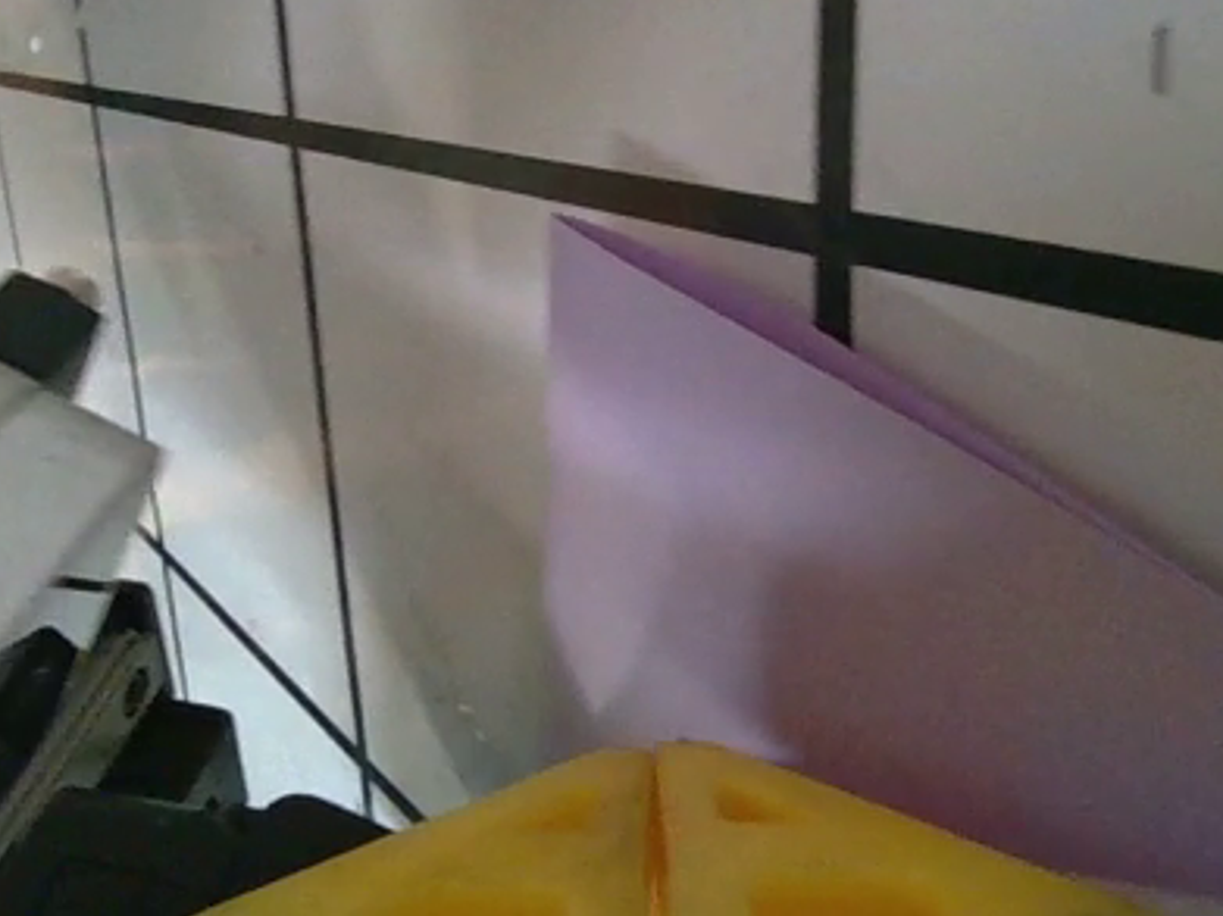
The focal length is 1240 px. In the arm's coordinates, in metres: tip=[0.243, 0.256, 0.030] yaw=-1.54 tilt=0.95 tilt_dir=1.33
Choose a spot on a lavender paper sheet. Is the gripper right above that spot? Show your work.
Lavender paper sheet: pixel (802, 576)
Spot straight below the gripper: (828, 728)
Error right in the picture ≈ -0.003 m
Error up in the picture ≈ 0.012 m
Picture right, in the arm's axes = (cos(yaw), sin(yaw)) = (cos(-1.54), sin(-1.54)) = (0.031, -1.000)
Picture up, in the arm's axes = (-sin(yaw), cos(yaw)) = (1.000, 0.031)
Move = error right × picture right + error up × picture up = -0.003 × (0.031, -1.000) + 0.012 × (1.000, 0.031) = (0.012, 0.003) m
New position = tip + move = (0.243, 0.256) + (0.012, 0.003) = (0.255, 0.259) m
Length of the move = √(0.012² + 0.003²) = 0.012 m
Lined up (within 0.02 m)? 0.012 < 0.02, so yes
